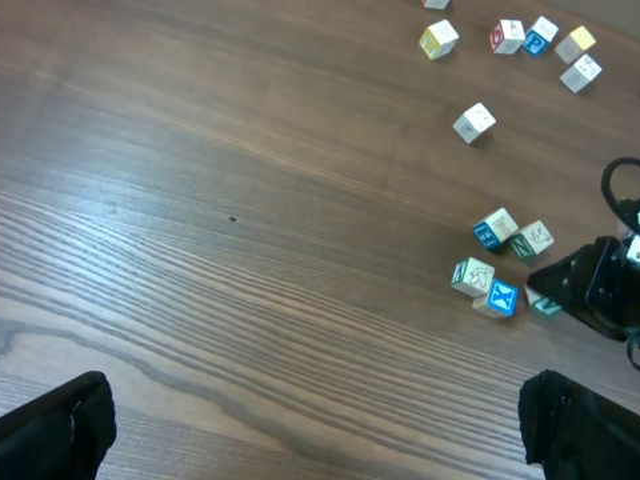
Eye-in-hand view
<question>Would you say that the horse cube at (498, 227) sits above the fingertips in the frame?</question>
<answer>Yes.</answer>
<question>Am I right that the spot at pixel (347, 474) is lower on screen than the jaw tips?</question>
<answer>Yes.</answer>
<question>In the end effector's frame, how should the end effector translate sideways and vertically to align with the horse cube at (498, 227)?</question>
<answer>Move 18.5 cm right and 11.9 cm down.</answer>
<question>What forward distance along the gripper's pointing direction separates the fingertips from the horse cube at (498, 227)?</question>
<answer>35.2 cm along the approach axis.</answer>
